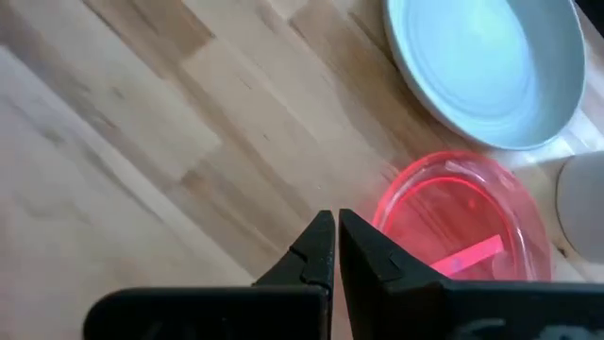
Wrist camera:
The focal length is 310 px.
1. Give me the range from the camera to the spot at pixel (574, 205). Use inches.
about 9.1 in
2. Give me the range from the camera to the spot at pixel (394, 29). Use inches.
about 8.5 in
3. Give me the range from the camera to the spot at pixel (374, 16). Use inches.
about 9.0 in
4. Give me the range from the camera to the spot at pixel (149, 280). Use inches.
about 6.3 in
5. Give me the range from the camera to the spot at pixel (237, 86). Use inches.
about 7.4 in
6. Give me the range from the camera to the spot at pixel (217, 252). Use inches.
about 6.8 in
